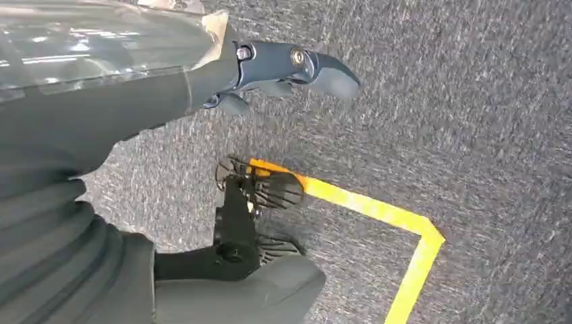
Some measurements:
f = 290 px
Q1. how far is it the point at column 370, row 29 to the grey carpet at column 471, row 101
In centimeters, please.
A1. 17.3 cm

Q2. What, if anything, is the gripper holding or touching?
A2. The gripper does not appear to be holding any object, although its black pads overlap one end of the yellow strip in the view.

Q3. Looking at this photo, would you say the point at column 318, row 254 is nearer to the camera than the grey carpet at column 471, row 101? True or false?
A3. False

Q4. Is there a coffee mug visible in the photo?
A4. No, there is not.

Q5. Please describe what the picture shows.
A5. The picture shows dark robotic parts, including a blue-grey finger-like piece, a clear plastic cover and a black gripper with ribbed pads, above a grey carpet marked with a bent strip of yellow tape.

